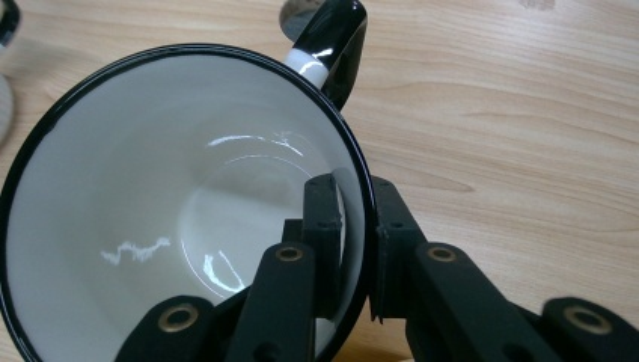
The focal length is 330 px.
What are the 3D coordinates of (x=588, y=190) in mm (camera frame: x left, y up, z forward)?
(-153, -6, 184)

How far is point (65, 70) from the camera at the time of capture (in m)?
0.205

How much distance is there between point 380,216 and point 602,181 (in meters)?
0.181

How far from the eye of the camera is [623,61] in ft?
0.690

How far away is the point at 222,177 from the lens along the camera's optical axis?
141 millimetres

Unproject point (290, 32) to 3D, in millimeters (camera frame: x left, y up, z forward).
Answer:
(19, 99, 217)

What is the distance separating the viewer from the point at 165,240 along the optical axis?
134mm

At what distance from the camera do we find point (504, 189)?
0.184 m

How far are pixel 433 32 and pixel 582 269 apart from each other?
16.5 centimetres

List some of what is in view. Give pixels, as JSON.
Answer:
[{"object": "white mug", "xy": [149, 219]}]

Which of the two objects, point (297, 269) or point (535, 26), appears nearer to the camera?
point (297, 269)

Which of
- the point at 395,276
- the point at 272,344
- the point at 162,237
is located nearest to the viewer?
the point at 272,344

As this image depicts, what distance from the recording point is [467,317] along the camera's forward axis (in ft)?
0.172

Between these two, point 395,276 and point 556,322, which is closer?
point 556,322

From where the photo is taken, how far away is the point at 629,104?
0.658 feet

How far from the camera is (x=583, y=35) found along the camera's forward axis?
0.709 feet

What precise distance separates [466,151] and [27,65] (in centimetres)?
27.7

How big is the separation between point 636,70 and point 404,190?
0.175 meters
